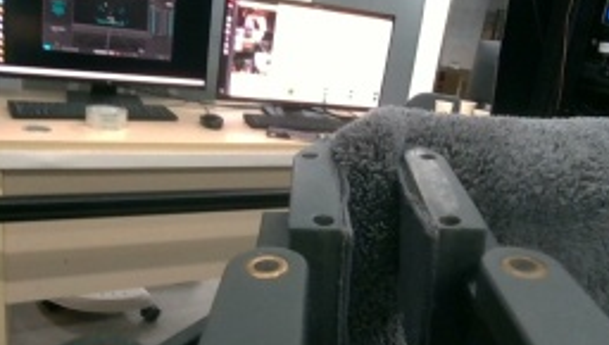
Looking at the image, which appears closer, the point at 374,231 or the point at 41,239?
the point at 374,231

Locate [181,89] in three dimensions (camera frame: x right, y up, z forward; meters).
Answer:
(-0.399, 0.272, 1.683)

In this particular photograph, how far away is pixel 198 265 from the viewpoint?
4.853ft

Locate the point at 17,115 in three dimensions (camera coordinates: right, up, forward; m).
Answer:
(-0.722, 0.144, 1.301)

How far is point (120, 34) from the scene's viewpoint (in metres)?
1.545

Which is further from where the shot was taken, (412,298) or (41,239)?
(41,239)

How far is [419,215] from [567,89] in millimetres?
1526

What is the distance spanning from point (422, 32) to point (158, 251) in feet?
14.763

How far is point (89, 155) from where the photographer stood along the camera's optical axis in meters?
1.185

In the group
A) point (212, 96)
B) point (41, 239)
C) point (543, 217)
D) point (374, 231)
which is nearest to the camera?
point (374, 231)

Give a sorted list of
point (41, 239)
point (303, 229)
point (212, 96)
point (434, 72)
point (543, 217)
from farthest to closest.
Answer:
point (434, 72)
point (212, 96)
point (41, 239)
point (543, 217)
point (303, 229)

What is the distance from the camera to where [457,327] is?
0.079 m

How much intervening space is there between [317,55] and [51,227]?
0.997 metres

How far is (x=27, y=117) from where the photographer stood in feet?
4.255

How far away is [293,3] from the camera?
1696 millimetres

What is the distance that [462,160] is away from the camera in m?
0.120

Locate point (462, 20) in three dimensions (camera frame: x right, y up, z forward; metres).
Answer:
(1.688, 1.628, 5.435)

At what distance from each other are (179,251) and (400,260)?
140.4 centimetres

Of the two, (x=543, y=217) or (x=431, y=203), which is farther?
(x=543, y=217)

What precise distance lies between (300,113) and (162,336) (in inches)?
34.89

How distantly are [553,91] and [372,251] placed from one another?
4.890ft

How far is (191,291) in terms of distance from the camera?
6.580ft

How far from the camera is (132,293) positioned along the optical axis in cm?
175.9
